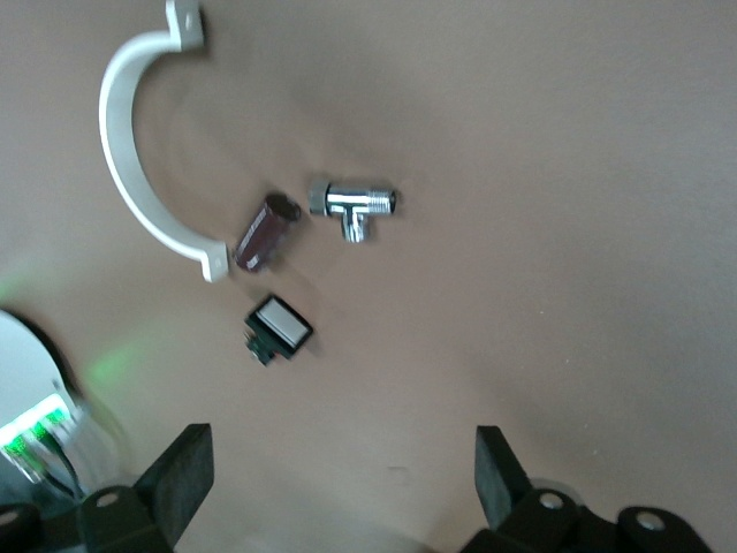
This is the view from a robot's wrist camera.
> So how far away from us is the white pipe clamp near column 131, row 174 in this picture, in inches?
14.4 in
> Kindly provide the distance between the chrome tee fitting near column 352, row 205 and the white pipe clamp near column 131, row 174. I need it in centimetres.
19.9 cm
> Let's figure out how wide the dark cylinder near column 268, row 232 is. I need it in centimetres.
2.4 cm
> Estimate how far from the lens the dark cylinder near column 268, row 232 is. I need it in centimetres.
32.4 cm
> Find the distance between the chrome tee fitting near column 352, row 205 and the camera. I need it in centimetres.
30.1 cm
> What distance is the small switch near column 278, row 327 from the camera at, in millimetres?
363 mm
